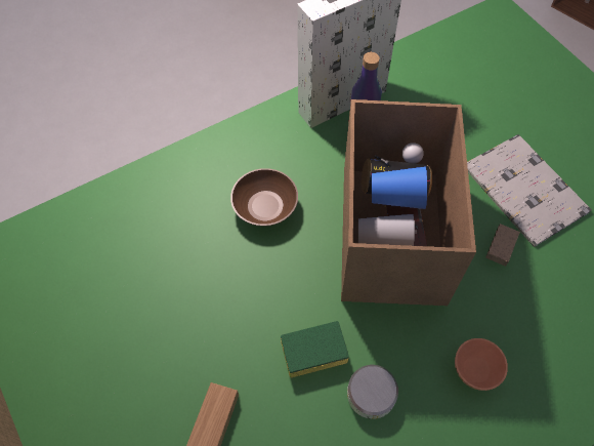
**Question:** Estimate, in the real 3D scene, the distance from the block at (211, 424) to the box at (502, 245). Report lengths in inches. Roughly is fine.
**Answer:** 25in.

**Question:** Which one is closer to the lens, the spot at (104, 38) or the block at (211, 424), in this image?
**Answer:** The block at (211, 424).

**Question:** distance from camera to the box at (502, 245)? Report lengths in inches. Roughly is fine.
**Answer:** 46in.

**Question:** distance camera the cup at (387, 230)
Report lengths in inches. Roughly is fine.
**Answer:** 42in.

**Question:** Tell me how far into the scene the bowl at (480, 364) sits, measured from the camera. Report lengths in inches. Roughly is fine.
**Answer:** 43in.

